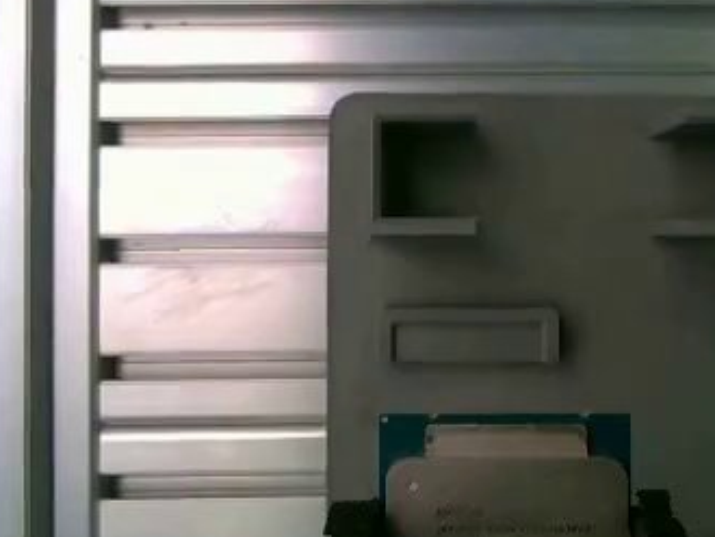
1. From this vantage point, how far off is the point at (115, 468)?
Approximately 30.6 centimetres.
2. Please give distance of the point at (267, 393) from the point at (319, 48).
Approximately 11.9 centimetres.
3. Let me know the depth of the point at (241, 347).
Approximately 30.1 centimetres.
4. Is the gap between the camera and the point at (170, 494) smaller than 50 centimetres? (Y/N)
Y.
5. distance camera the point at (267, 393)
Approximately 30.1 centimetres.
